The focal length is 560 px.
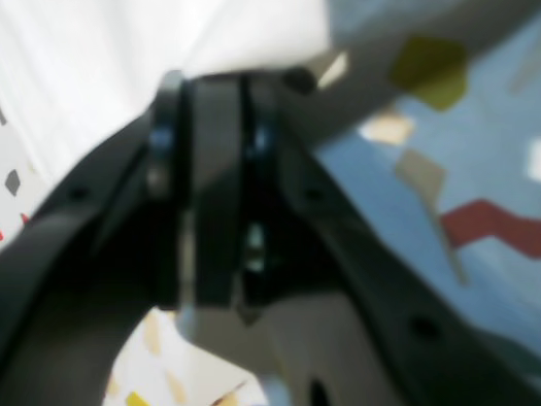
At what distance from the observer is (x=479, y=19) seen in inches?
3.14

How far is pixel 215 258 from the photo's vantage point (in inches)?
3.62

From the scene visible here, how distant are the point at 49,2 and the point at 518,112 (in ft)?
0.343

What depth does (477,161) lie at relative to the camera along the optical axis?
0.289 ft

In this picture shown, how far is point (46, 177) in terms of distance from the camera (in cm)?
15.2

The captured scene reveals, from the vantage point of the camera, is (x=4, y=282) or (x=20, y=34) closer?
(x=4, y=282)

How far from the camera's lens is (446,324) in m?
0.069

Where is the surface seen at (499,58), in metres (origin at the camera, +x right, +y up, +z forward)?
(0.032, 0.020, 0.080)

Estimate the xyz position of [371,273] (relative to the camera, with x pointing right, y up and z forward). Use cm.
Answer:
(1.2, -0.9, 7.4)

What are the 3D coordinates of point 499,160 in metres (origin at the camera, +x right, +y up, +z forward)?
(0.033, 0.007, 0.086)

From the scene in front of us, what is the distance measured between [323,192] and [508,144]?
27mm

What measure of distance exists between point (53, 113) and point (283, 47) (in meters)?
0.074

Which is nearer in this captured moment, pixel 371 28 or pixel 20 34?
pixel 371 28

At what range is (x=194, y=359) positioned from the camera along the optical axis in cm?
14.1

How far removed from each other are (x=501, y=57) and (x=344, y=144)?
0.091 ft

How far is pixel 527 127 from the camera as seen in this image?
0.270 feet

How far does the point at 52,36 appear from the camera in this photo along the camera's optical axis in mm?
130

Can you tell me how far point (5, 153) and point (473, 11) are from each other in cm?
13.6

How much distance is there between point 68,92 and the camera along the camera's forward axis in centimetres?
13.3

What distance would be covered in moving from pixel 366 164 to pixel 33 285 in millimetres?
57
